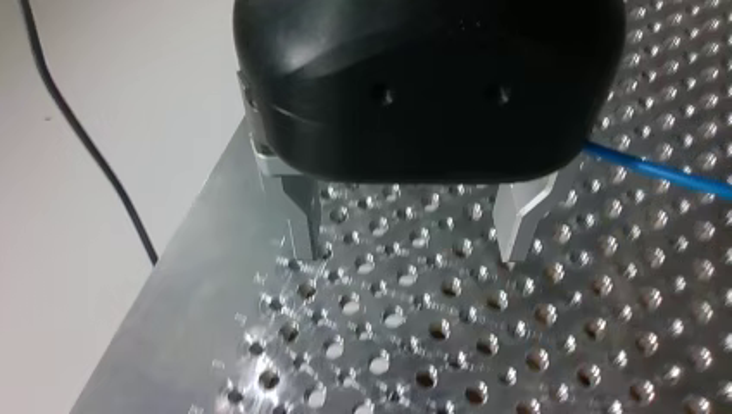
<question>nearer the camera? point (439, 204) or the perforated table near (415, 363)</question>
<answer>The perforated table near (415, 363) is nearer.</answer>
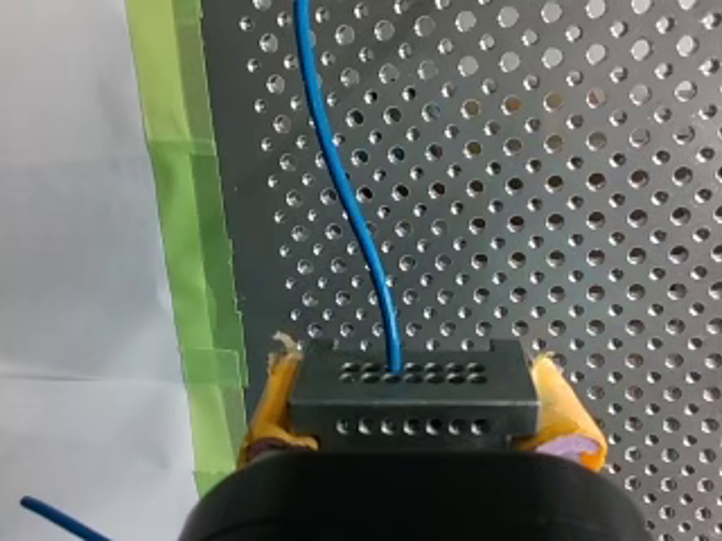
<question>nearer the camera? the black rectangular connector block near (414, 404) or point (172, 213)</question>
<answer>The black rectangular connector block near (414, 404) is nearer.</answer>
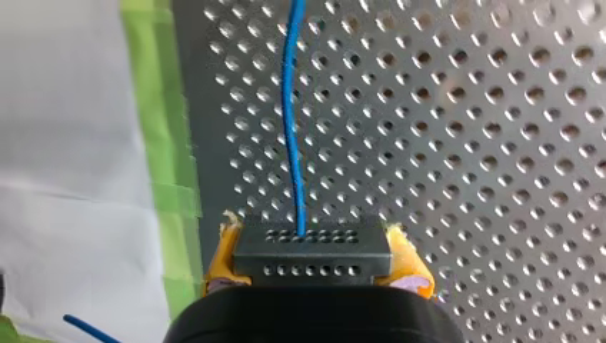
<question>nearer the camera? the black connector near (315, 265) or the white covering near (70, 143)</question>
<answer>The black connector is nearer.</answer>
